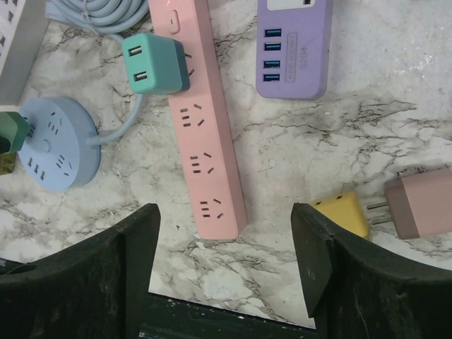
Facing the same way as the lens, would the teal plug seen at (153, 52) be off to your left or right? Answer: left
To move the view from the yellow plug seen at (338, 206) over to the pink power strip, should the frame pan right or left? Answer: left
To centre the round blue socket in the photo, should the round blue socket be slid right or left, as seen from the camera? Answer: right
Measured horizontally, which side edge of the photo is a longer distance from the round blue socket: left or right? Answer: right
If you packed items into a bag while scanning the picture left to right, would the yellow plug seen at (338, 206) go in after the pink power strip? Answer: yes
